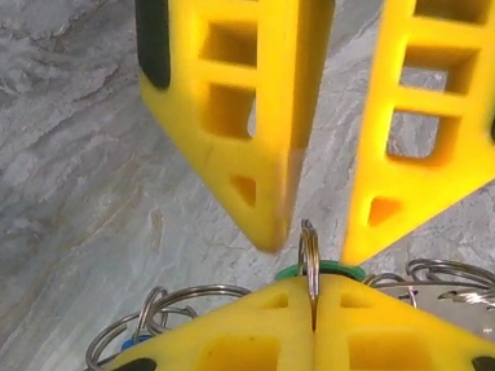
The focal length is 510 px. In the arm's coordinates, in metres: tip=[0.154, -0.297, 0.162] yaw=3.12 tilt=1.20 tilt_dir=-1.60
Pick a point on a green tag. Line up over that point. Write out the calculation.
Green tag: pixel (334, 269)
Where the gripper would land: below the image
Gap right in the image ≈ 0.004 m
Gap up in the image ≈ 0.007 m
Image right, in the arm's axes = (cos(yaw), sin(yaw)) = (cos(3.12), sin(3.12)) = (-1.000, 0.022)
Image up, in the arm's axes = (-sin(yaw), cos(yaw)) = (-0.022, -1.000)
Move = gap right × image right + gap up × image up = 0.004 × (-1.000, 0.022) + 0.007 × (-0.022, -1.000) = (-0.004, -0.007) m
Target = tip + move = (0.154, -0.297) + (-0.004, -0.007) = (0.150, -0.304) m
Distance to move = √((-0.004)² + (-0.007)²) = 0.008 m
Lined up before moving (within 0.02 m)? 0.008 < 0.02, so yes
